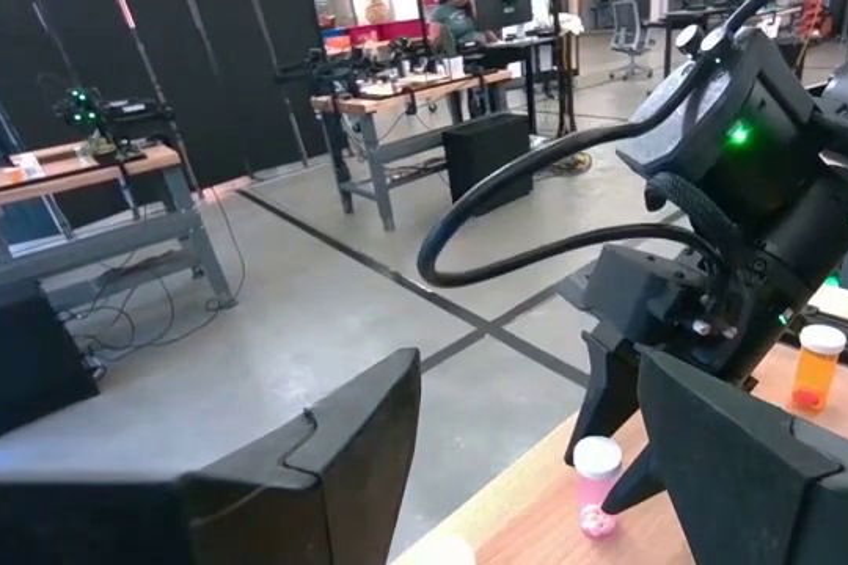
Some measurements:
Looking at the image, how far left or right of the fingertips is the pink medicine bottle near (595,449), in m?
0.047 m right

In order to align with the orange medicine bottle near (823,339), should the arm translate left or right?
Right

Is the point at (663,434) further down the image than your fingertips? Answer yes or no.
Yes

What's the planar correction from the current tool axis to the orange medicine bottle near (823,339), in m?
0.219 m right and 0.099 m down

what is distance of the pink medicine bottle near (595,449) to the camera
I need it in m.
Roughly 0.284 m

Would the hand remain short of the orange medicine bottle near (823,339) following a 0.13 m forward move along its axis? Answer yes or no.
Yes

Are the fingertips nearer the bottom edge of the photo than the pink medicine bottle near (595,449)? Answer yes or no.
No

